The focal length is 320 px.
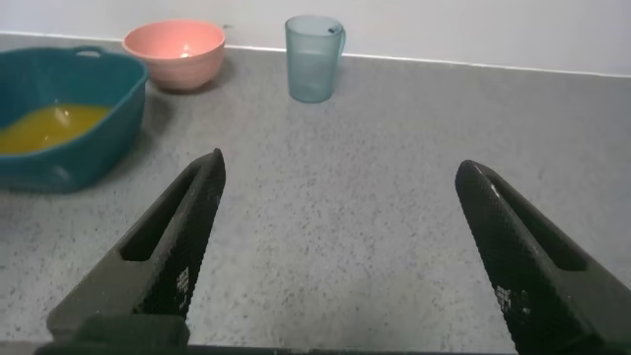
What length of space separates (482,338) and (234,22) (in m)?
0.63

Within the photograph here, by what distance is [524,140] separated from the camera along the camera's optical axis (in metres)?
0.47

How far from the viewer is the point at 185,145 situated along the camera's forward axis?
1.378 ft

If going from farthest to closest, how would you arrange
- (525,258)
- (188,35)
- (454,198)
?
(188,35) > (454,198) > (525,258)

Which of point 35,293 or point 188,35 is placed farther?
point 188,35

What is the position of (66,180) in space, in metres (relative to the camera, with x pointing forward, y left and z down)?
(0.326, 0.254, 0.000)

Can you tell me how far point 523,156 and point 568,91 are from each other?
0.28 metres

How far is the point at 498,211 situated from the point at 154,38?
0.59m

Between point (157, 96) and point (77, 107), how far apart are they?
0.351ft

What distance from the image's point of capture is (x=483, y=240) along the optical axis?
10.3cm

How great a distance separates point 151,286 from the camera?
0.224 ft

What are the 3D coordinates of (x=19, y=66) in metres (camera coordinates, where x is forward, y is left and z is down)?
(0.413, 0.383, -0.149)

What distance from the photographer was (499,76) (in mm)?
627

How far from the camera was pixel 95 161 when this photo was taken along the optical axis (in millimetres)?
335

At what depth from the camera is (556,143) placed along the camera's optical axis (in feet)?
1.55

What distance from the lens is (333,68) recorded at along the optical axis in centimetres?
48.3

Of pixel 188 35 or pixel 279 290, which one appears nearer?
pixel 279 290

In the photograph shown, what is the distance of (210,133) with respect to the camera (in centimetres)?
44.1

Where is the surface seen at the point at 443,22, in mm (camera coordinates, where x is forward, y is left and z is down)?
(603, -247, -301)

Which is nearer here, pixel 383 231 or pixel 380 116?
pixel 383 231

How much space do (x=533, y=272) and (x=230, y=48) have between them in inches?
26.41

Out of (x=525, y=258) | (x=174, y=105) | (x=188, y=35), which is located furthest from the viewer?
(x=188, y=35)

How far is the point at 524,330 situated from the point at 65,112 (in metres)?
0.55
